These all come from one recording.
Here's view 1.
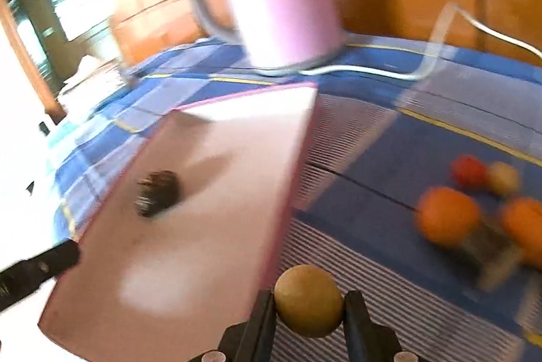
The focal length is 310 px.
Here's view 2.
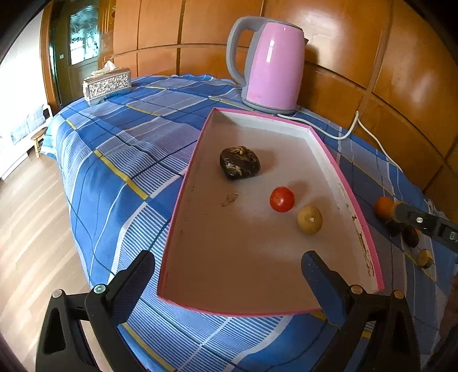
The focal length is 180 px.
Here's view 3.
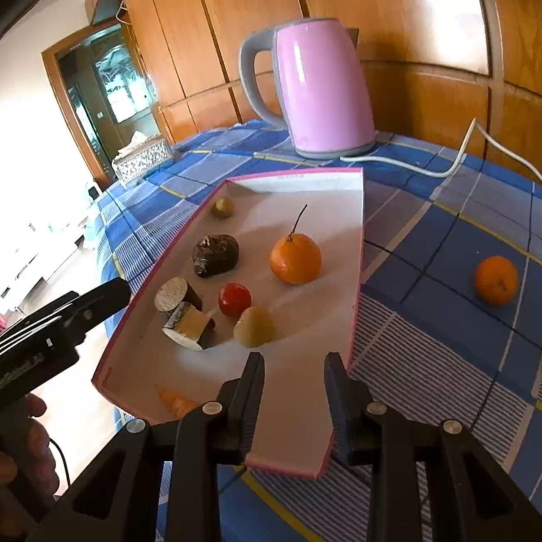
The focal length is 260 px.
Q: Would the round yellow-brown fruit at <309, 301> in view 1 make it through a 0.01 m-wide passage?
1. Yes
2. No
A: 2. No
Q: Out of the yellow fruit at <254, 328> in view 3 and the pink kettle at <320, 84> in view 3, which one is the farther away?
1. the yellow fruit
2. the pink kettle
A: 2. the pink kettle
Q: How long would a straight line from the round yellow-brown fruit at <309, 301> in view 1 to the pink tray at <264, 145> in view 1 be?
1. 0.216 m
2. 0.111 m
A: 1. 0.216 m
